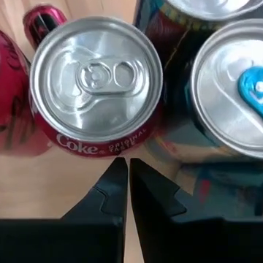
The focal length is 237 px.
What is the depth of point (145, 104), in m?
0.10
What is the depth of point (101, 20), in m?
0.10
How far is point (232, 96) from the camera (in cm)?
8.4
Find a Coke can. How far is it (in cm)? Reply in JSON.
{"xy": [95, 84], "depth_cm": 9.4}
